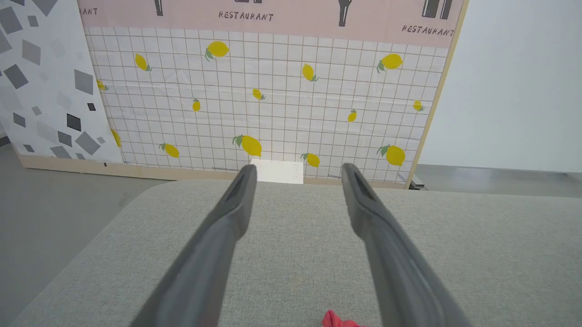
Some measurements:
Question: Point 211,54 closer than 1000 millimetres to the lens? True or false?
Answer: True.

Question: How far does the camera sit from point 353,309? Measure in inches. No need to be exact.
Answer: 8 inches.

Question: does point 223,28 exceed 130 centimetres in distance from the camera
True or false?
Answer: False.

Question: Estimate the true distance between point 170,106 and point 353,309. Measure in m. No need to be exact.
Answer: 0.90 metres.

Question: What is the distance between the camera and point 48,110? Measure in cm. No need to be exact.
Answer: 88 centimetres.

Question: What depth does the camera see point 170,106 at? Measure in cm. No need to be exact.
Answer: 86 centimetres.

